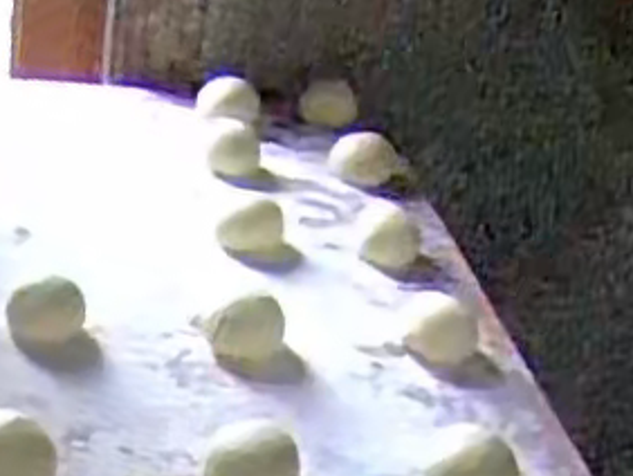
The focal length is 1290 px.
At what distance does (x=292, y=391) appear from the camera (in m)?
0.504

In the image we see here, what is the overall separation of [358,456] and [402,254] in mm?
159

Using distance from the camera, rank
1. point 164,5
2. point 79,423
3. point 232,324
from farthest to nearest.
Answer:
point 164,5, point 232,324, point 79,423

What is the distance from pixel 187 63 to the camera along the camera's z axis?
842 mm

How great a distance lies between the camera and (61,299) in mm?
519

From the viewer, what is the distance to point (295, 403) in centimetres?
50.0

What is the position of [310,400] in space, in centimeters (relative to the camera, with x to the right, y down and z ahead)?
(-0.2, 6.3, 50.3)

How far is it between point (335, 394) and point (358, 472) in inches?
1.89

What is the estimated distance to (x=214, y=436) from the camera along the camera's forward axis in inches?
18.47

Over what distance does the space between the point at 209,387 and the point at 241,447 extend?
61 millimetres

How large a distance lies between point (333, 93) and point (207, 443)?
0.399 metres

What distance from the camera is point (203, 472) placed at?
17.69 inches

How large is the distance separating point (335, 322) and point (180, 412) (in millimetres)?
94

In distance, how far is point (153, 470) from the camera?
1.483 ft

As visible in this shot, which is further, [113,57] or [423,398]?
[113,57]

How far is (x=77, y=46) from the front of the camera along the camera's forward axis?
0.845 m

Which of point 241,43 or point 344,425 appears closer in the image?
point 344,425

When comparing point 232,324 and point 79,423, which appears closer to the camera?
point 79,423

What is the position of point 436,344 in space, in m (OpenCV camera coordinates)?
(0.050, 0.044, 0.547)

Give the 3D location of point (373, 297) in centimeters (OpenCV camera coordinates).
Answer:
(2.5, 2.6, 58.2)

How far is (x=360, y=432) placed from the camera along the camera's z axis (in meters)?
0.493

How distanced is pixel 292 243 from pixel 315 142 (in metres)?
0.116

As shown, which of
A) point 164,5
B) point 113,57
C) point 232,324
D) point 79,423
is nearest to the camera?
point 79,423
